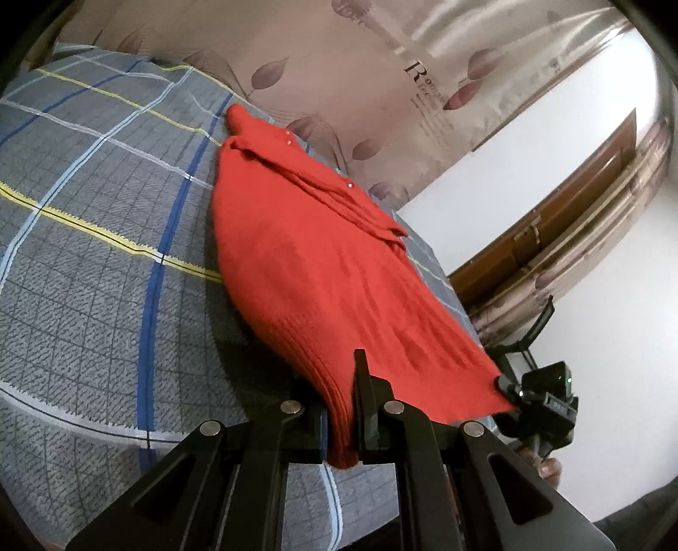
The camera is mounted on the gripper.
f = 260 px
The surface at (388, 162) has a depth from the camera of 62 centimetres.
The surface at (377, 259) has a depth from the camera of 40 centimetres.
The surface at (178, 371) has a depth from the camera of 12 centimetres.
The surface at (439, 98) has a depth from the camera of 46 centimetres.
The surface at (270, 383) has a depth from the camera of 16 centimetres.
